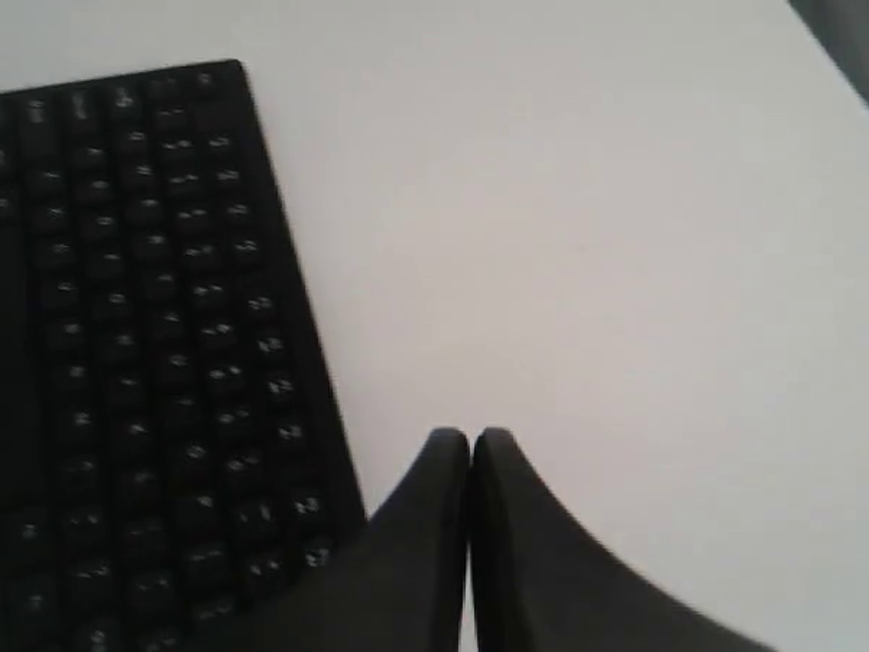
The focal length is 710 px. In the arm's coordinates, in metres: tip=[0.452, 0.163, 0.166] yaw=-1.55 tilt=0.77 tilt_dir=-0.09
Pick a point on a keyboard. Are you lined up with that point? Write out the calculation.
Keyboard: at (143, 363)
Spot straight below the gripper: (405, 582)
Error right in the picture ≈ -0.109 m
Error up in the picture ≈ 0.079 m
Picture right, in the arm's axes = (cos(yaw), sin(yaw)) = (cos(-1.55), sin(-1.55)) = (0.021, -1.000)
Picture up, in the arm's axes = (-sin(yaw), cos(yaw)) = (1.000, 0.021)
Move = error right × picture right + error up × picture up = -0.109 × (0.021, -1.000) + 0.079 × (1.000, 0.021) = (0.077, 0.111) m
Goal = tip + move = (0.452, 0.163) + (0.077, 0.111) = (0.529, 0.274) m
Length of the move = √(0.077² + 0.111²) = 0.135 m
Lined up (within 0.02 m)? 0.135 ≥ 0.02, so no
